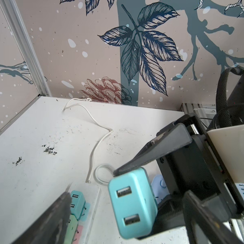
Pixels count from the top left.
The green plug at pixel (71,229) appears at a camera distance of 27.3 centimeters.
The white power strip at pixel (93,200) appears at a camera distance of 33.9 centimeters.
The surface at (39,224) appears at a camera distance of 6.8 centimeters.
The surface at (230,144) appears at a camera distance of 12.1 centimeters.
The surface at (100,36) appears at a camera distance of 51.7 centimeters.
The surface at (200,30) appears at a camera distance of 45.0 centimeters.
